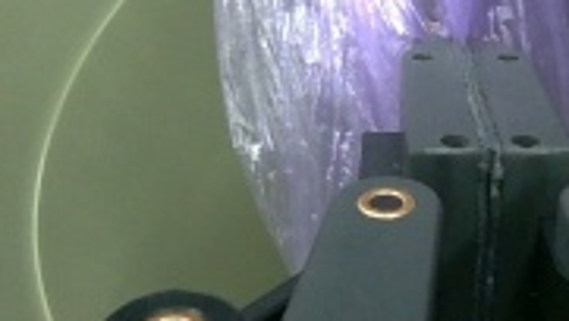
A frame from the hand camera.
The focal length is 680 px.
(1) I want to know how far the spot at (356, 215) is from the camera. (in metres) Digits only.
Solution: 0.072
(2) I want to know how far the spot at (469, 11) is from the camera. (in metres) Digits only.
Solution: 0.116
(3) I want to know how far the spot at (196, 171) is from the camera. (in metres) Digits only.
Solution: 0.218
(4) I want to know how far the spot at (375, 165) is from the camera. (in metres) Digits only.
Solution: 0.089
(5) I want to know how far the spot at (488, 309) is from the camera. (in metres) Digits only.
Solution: 0.088
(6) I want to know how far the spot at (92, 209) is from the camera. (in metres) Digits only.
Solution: 0.187
